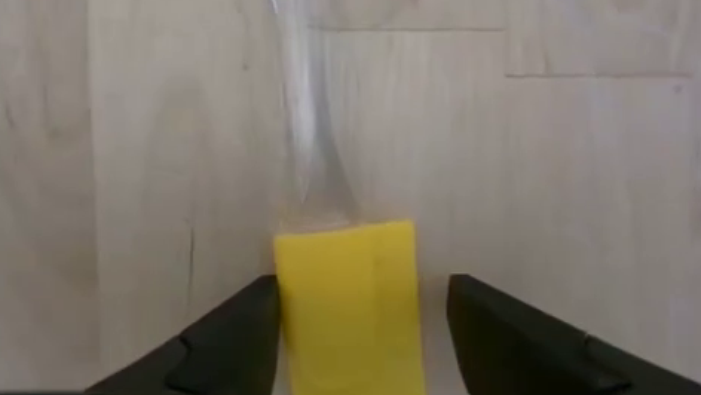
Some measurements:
closest to cam between point (51, 357) and point (633, 222)?
a) point (51, 357)
b) point (633, 222)
a) point (51, 357)
depth from camera for point (501, 217)
a) 3.2 cm
b) 10.0 cm
c) 5.7 cm
b) 10.0 cm
how far away is point (242, 229) from the camera in this shot
a) 17.4 cm
b) 35.5 cm
c) 8.5 cm
c) 8.5 cm
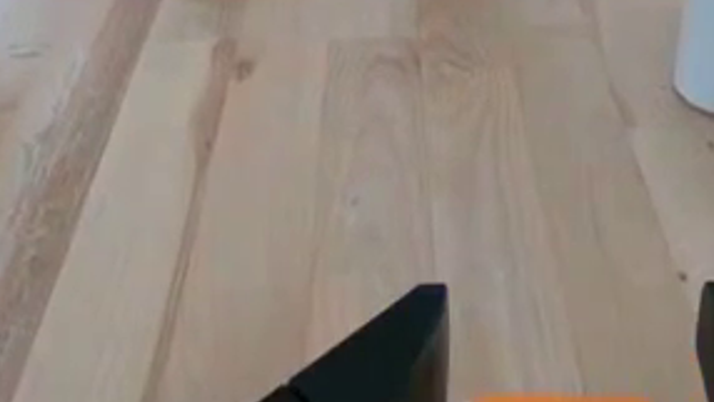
closest to cam between point (533, 400) and point (265, 166)?
a) point (265, 166)
b) point (533, 400)
b) point (533, 400)
depth from camera for point (388, 223)
a) 12.7 cm
b) 20.4 cm
c) 52.8 cm
d) 32.8 cm
d) 32.8 cm
how far away is point (370, 303) from the camera in this shot
a) 29.9 cm
b) 45.5 cm
a) 29.9 cm
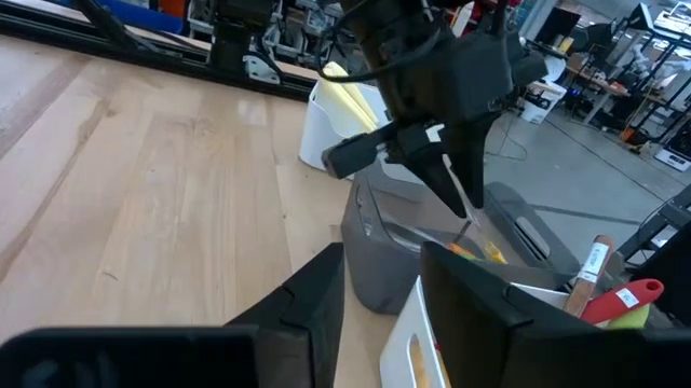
closest to cam between point (308, 294) and point (646, 248)?
a) point (308, 294)
b) point (646, 248)
a) point (308, 294)
depth from camera for point (71, 316)
a) 9.6 cm
b) 4.4 cm
c) 21.1 cm
c) 21.1 cm
how far away is point (428, 63) from the camera in this shot
a) 21.5 cm
b) 3.6 cm
c) 6.5 cm
d) 11.9 cm
a) 21.5 cm
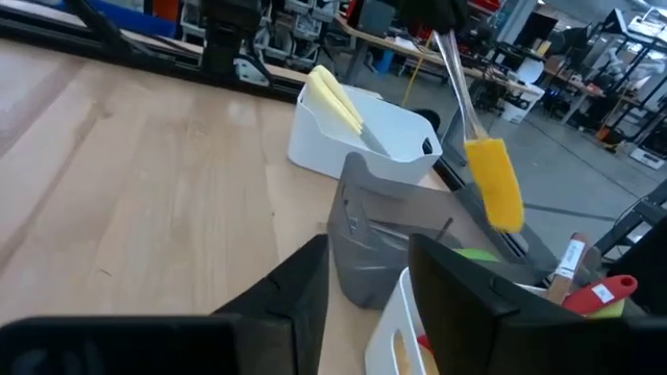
closest to cam between point (285, 226) and point (453, 124)?
a) point (453, 124)
b) point (285, 226)
b) point (285, 226)
depth from camera for point (140, 103)
a) 75.5 cm
b) 43.0 cm
c) 132.6 cm
b) 43.0 cm
how far away is point (79, 155) from the camera in this shot
a) 32.1 cm
b) 54.7 cm
c) 18.8 cm
d) 93.3 cm
a) 32.1 cm
